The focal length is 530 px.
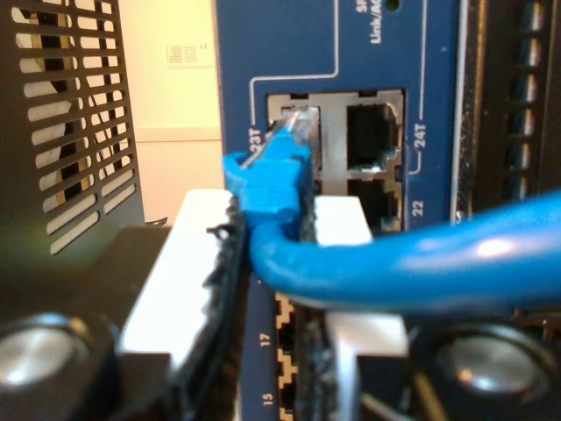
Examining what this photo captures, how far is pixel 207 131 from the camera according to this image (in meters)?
2.964

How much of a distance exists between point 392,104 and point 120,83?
437 millimetres

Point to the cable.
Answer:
(421, 263)

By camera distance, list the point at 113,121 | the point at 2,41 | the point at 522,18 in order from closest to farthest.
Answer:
1. the point at 522,18
2. the point at 2,41
3. the point at 113,121

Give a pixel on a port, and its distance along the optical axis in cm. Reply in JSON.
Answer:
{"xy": [368, 139], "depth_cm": 10.8}

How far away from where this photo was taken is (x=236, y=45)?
101 millimetres

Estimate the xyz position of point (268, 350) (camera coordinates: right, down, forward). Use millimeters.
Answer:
(-4, 31, 118)

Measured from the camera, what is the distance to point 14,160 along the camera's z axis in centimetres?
31.1

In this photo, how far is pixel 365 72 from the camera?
0.102m

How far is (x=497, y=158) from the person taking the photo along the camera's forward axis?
94 millimetres

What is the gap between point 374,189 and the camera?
0.360ft

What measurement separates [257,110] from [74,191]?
320 millimetres

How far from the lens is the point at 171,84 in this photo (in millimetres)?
2616

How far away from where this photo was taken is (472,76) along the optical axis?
0.308 feet

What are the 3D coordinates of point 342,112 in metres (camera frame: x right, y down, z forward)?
(0.011, -0.019, 0.105)

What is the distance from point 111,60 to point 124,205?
0.128 meters

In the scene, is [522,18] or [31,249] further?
[31,249]

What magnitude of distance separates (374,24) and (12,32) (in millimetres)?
282

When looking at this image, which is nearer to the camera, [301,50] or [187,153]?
[301,50]
